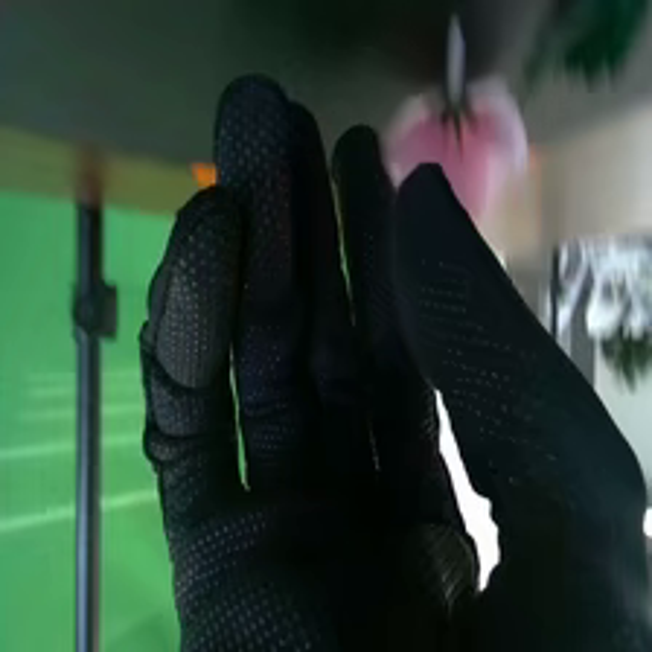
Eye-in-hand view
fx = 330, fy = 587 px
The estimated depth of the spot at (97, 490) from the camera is 309 mm.
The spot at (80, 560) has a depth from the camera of 296 mm.
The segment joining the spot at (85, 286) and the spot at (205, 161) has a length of 173 mm.
